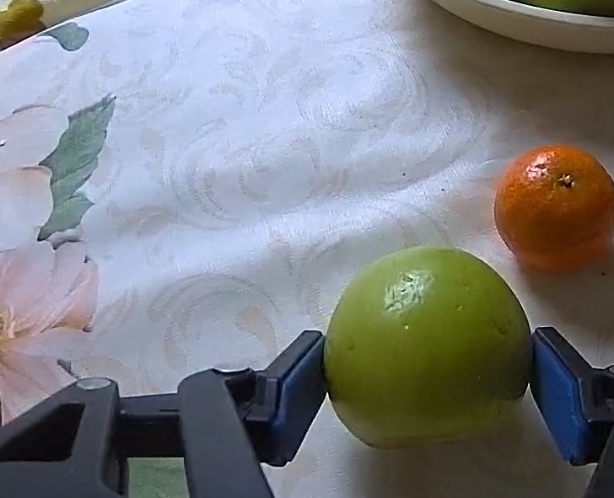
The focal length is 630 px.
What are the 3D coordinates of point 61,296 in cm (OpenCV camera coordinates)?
(-8.9, 1.8, 21.4)

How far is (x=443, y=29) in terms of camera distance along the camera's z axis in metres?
0.238

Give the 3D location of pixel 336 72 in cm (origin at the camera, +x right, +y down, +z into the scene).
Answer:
(1.1, -6.8, 23.8)

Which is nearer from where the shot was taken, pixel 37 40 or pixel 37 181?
pixel 37 181

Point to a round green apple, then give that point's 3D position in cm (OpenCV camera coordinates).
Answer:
(428, 356), at (2.4, 2.2, 12.3)

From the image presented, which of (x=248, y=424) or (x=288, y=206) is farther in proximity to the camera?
(x=288, y=206)

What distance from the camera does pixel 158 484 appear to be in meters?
0.172

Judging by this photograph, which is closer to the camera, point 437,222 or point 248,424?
point 248,424

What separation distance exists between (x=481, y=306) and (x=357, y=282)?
2.9 cm

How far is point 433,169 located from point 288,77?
0.246 feet

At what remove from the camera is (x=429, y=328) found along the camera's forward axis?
0.124m

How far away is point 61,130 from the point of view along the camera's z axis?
258mm

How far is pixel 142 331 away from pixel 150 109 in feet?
0.320

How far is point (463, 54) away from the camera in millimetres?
229

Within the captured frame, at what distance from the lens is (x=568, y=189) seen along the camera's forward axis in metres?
0.158

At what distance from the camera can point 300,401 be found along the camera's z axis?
0.122 m

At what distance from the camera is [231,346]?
0.625 ft

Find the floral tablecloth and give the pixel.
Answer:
(262, 120)

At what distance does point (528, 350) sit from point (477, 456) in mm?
43
